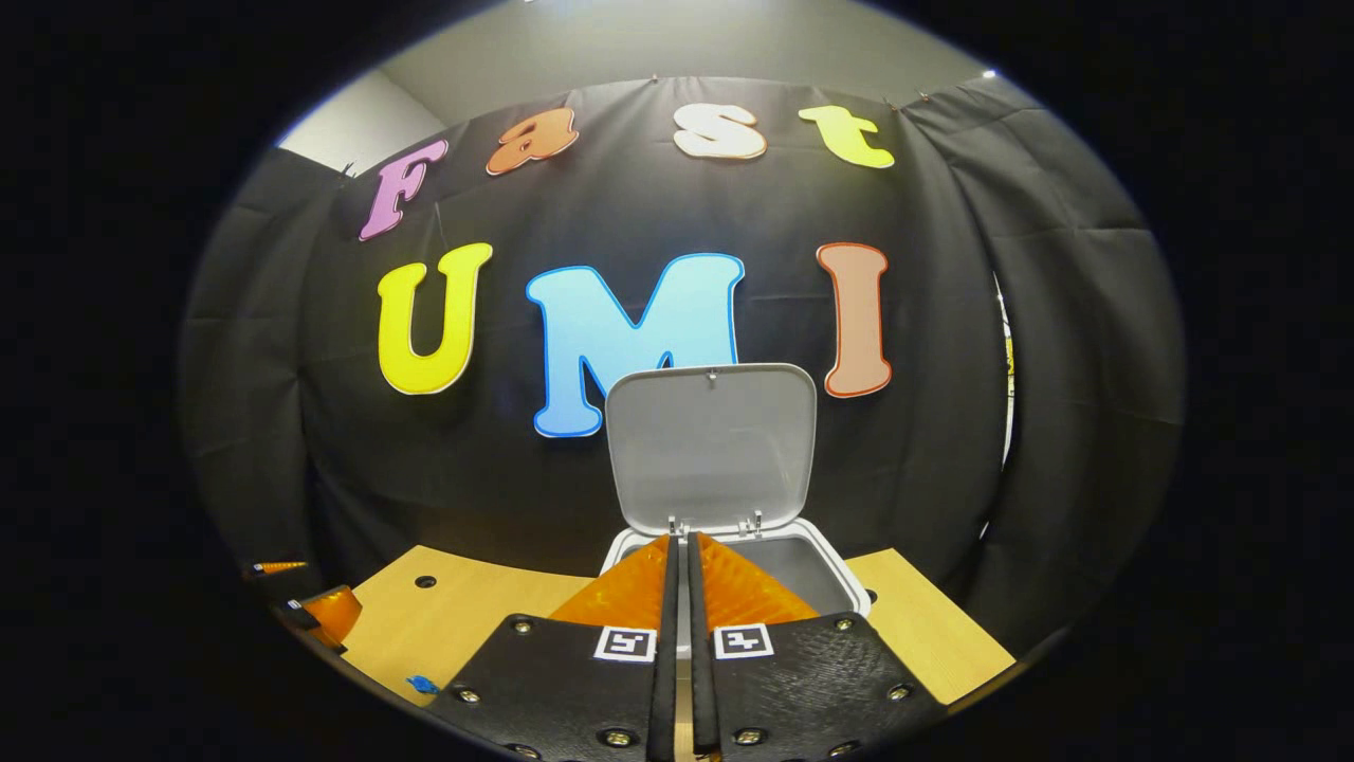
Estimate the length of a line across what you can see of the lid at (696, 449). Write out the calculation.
Real size ≈ 19.0 cm
Opposite edges: (611, 453), (812, 445)
Size in pixels = √((812 − 611)² + (453 − 445)²) = 201 px
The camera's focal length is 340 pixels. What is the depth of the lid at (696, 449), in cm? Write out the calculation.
Distance = focal length × real size ÷ size in pixels = 340 × 19.0 ÷ 201 = 32.1 cm
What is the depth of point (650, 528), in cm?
32.7
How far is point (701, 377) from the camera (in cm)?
28.6
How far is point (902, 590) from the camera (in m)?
0.426
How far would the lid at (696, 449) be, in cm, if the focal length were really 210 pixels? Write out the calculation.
Distance = focal length × real size ÷ size in pixels = 210 × 19.0 ÷ 201 = 19.9 cm
